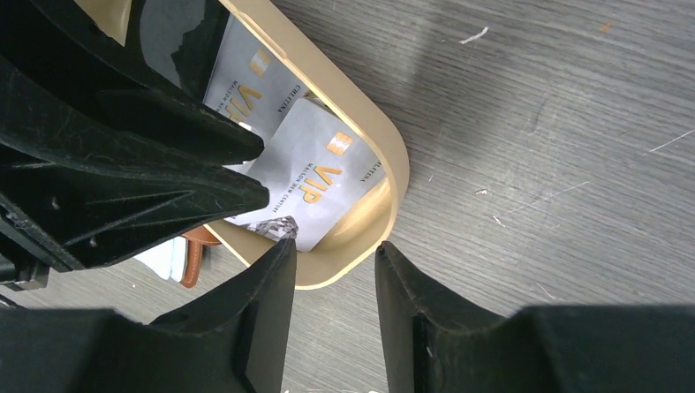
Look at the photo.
Prompt: So how far is the spot at column 17, row 31 from the spot at column 38, row 268?
[1] 7.9 centimetres [2] 17.0 centimetres
Response: 1

Prompt: How far away from the viewer does the spot at column 38, row 268 sit?
[1] 20.7 centimetres [2] 13.3 centimetres [3] 32.4 centimetres [4] 8.5 centimetres
Response: 2

Prompt: Looking at this photo, is the spot at column 370, row 320 farther from the camera than the spot at column 259, row 17?
[1] Yes [2] No
Response: 1

Prompt: From the camera, how far is the spot at column 396, row 240?
[1] 12.4 centimetres [2] 7.1 centimetres [3] 21.7 centimetres [4] 38.0 centimetres
Response: 3

Prompt: How far does the camera sit from the spot at column 17, row 31?
[1] 22.7 centimetres [2] 11.1 centimetres
Response: 2

Prompt: Camera distance of the spot at column 575, row 200?
[1] 34.5 centimetres [2] 17.8 centimetres
Response: 2

